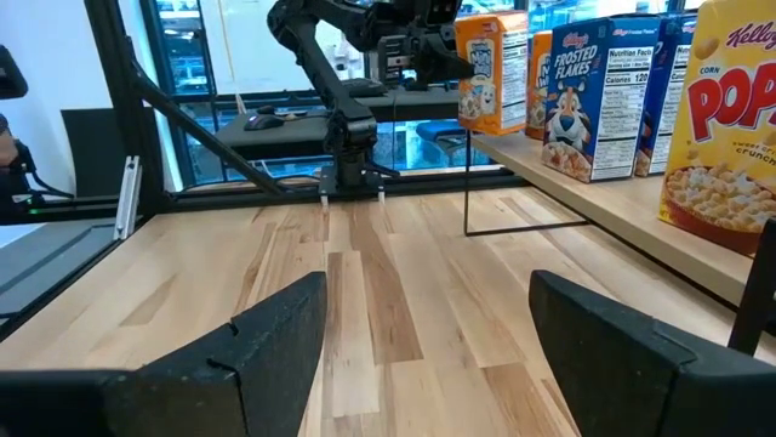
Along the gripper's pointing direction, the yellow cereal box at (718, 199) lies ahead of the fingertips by 9.8 cm.
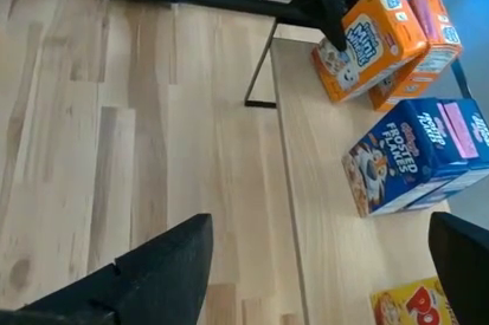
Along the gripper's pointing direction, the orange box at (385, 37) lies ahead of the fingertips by 30.6 cm.
